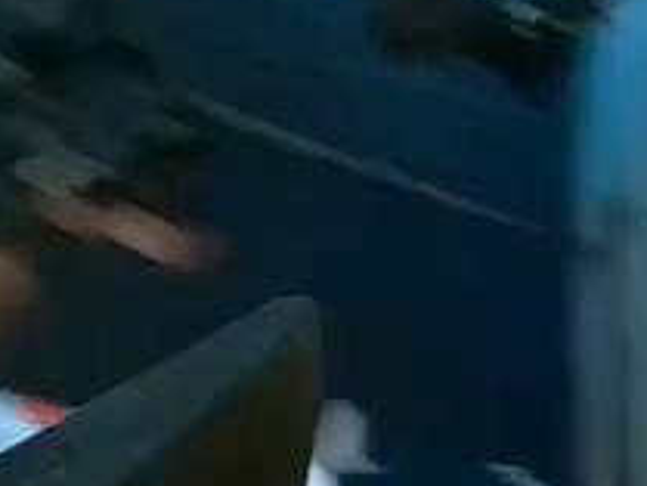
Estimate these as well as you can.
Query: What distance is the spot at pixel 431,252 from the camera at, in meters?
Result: 2.4
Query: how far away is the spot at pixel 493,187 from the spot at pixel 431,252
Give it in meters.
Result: 0.3
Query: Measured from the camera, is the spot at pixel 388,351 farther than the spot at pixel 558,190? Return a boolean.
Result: false
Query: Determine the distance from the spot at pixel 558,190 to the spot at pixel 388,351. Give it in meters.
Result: 0.7
